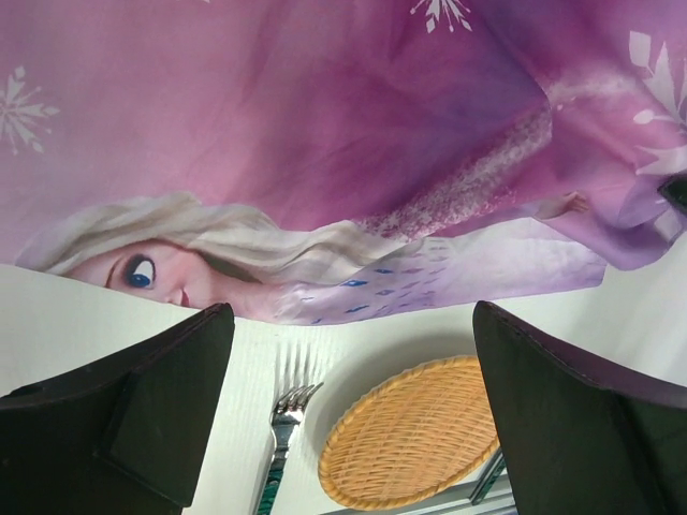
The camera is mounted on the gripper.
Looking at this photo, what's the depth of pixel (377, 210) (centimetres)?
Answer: 23.4
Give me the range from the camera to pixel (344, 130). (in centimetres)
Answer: 20.4
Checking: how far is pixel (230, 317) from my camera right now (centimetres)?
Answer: 14.8
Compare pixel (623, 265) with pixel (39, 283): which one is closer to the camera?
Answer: pixel (39, 283)
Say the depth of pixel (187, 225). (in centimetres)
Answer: 20.5
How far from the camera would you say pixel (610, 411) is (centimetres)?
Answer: 6.9
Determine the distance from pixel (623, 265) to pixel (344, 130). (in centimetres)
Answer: 23.8
